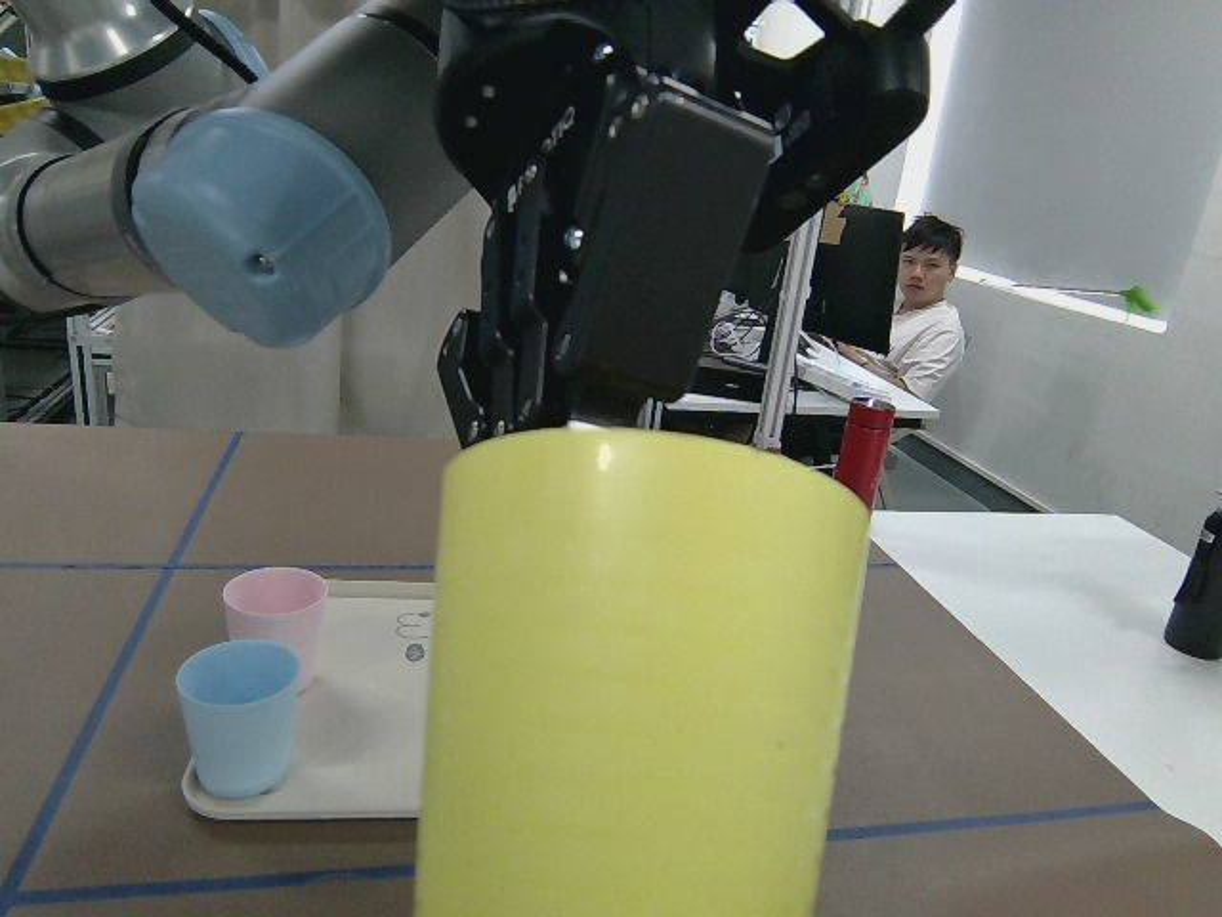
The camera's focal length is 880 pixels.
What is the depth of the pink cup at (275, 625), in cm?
66.0
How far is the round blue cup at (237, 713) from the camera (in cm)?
58.3
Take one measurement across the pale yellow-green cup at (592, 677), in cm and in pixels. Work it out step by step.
True size ≈ 7.8 cm
Edges: (433, 667), (844, 693)
Size in the image = sqrt((844 - 433)^2 + (693 - 667)^2) = 412 px
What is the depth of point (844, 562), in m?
0.168
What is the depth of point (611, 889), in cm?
14.7
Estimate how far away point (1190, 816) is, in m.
0.848
